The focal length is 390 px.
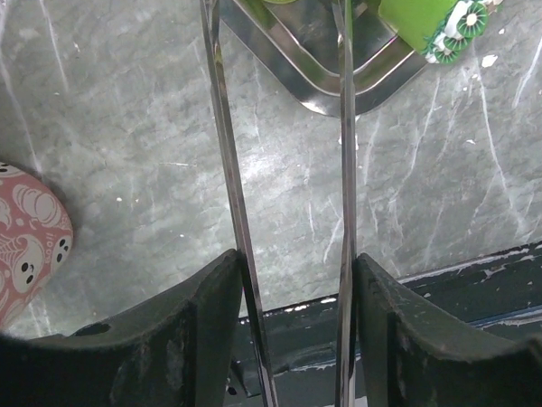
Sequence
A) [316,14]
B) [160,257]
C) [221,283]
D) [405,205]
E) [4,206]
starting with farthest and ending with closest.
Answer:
[160,257] → [405,205] → [4,206] → [316,14] → [221,283]

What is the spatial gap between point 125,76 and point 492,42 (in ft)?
0.657

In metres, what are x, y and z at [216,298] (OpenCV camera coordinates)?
(-0.014, 0.026, 0.106)

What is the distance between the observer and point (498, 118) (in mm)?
218

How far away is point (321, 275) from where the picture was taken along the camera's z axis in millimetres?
279

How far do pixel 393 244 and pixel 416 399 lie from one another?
0.215 metres

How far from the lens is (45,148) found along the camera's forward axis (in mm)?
244

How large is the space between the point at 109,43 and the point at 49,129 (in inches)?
2.53

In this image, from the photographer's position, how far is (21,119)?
0.777ft

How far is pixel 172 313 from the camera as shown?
0.280ft

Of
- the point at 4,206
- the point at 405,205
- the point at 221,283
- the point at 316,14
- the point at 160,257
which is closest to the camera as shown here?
the point at 221,283

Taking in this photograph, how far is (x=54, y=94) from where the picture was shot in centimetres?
22.9

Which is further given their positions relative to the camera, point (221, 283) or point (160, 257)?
point (160, 257)

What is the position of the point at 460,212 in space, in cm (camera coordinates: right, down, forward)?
(12.7, 0.6, 24.8)

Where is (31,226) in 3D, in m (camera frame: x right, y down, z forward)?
(-0.130, 0.013, 0.226)

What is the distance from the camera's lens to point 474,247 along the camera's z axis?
0.855ft

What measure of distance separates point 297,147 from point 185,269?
11.9 cm

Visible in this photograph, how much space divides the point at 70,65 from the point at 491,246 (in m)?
0.285

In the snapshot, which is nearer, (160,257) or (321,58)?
(321,58)

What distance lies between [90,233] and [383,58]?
0.704 feet

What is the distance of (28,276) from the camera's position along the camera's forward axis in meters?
0.219

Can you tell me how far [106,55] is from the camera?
21.7cm

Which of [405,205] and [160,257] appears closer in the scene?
[405,205]
